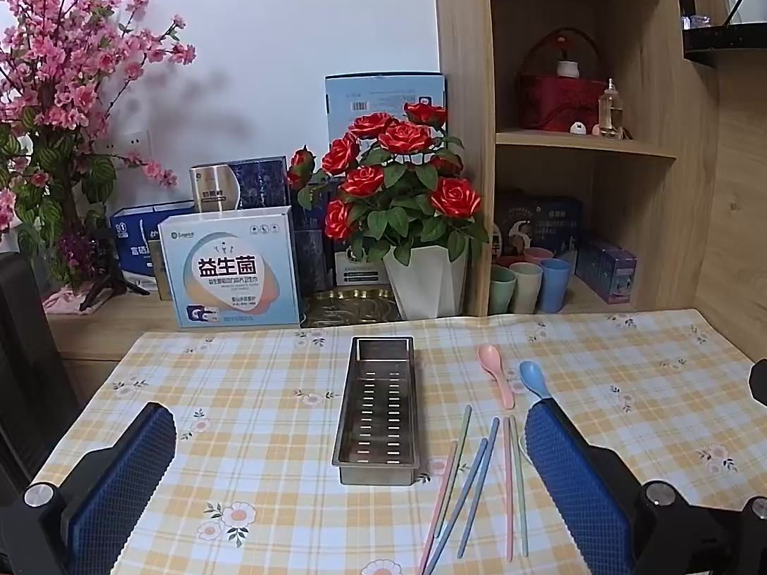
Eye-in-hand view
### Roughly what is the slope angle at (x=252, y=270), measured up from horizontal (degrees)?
~90°.

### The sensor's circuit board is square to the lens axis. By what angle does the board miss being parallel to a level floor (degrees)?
~67°.

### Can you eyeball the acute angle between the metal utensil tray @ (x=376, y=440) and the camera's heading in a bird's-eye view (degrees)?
~2°.

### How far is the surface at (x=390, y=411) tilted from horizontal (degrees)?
~5°.

